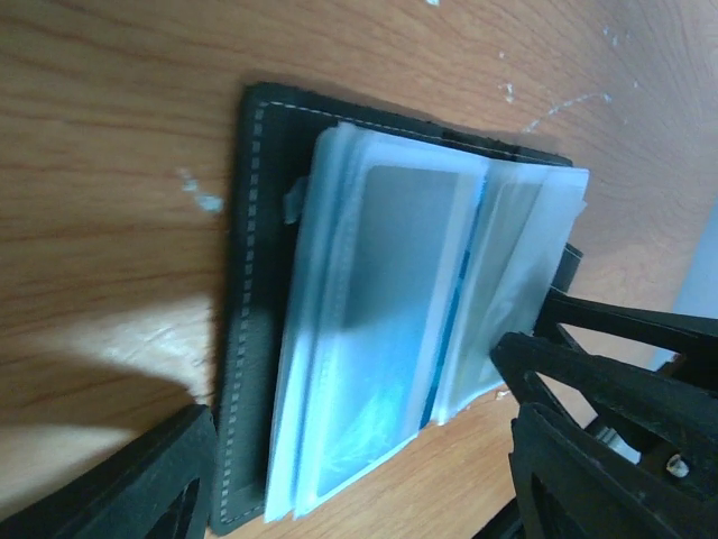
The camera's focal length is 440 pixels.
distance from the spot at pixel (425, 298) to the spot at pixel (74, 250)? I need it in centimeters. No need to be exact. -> 8cm
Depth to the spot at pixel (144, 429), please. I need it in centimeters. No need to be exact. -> 9cm
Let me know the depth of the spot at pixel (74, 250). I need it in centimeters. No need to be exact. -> 7cm
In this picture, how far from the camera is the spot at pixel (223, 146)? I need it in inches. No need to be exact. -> 3in
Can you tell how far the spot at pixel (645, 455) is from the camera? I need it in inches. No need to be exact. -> 6in
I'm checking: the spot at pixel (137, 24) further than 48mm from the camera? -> Yes
